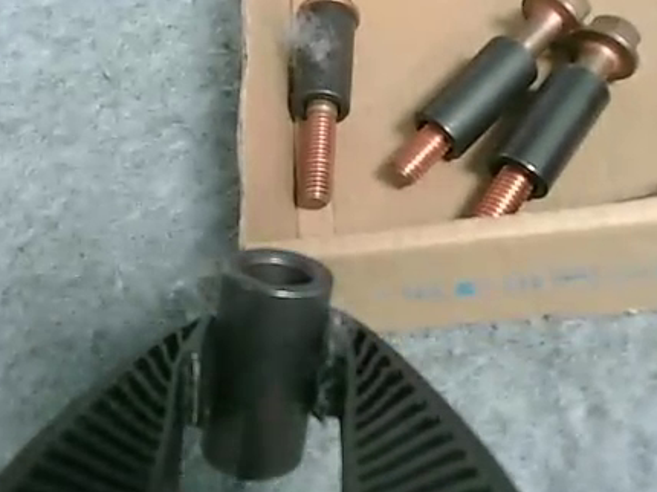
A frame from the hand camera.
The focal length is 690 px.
[request] What's the 3D distance point column 413, row 251 to point column 601, row 343? Roughly is fine.
[reply] 0.06 meters.
[request] How far from the black sleeve at column 266, row 362 is the cardboard box at column 512, row 265? Roughly is fine.
[reply] 0.06 meters.
[request] Tell me which of the cardboard box at column 512, row 265 and the black sleeve at column 266, row 362 is more distant from the lens.
[reply] The cardboard box.
[request] Is point column 280, row 402 more in the foreground than point column 601, row 343? Yes or no?
[reply] Yes.
[request] Work out how far point column 190, row 147 is from the camera's viewpoint. Roughly is fine.
[reply] 0.22 meters.
[request] Please determine whether point column 413, row 251 is closer to the camera than point column 523, row 98. Yes or no?
[reply] Yes.
